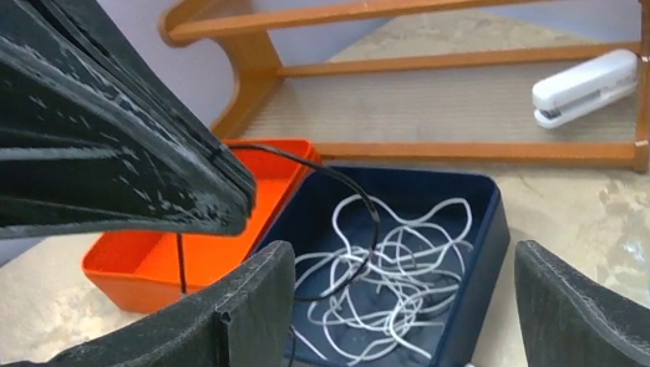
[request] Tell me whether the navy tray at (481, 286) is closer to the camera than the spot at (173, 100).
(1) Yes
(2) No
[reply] 2
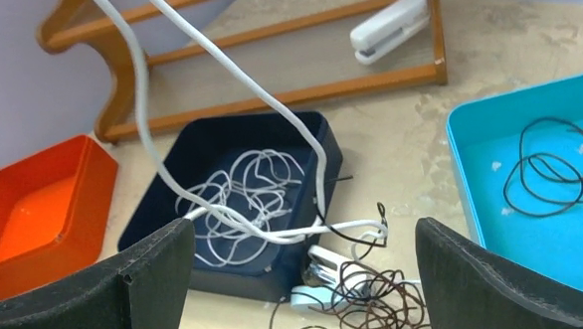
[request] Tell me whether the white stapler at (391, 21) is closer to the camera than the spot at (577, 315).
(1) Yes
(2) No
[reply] 2
